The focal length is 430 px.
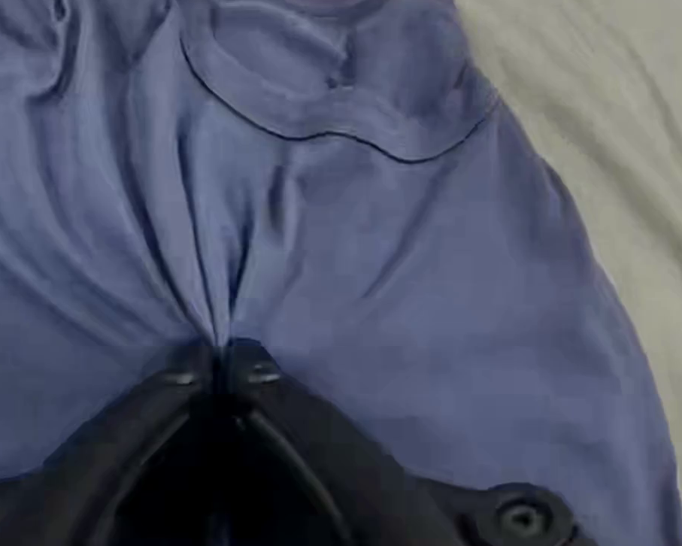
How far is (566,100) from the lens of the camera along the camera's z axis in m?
0.203

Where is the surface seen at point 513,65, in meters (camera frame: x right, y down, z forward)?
(0.098, -0.100, 0.202)

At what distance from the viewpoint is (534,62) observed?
208 mm

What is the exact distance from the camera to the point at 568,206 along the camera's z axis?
0.522 feet

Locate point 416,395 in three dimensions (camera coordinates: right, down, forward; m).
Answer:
(0.023, 0.036, 0.127)

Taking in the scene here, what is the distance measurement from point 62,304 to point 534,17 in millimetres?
292

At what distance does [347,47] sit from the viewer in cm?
16.4

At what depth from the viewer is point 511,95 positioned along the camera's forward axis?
0.643ft

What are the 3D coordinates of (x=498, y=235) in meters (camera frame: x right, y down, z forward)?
(0.056, -0.011, 0.149)

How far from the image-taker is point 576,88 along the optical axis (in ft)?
0.690

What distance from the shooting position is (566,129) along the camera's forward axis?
19.8 centimetres

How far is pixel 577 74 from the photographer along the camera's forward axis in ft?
0.710

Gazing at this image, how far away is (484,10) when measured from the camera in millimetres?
214

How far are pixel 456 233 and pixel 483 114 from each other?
68 millimetres
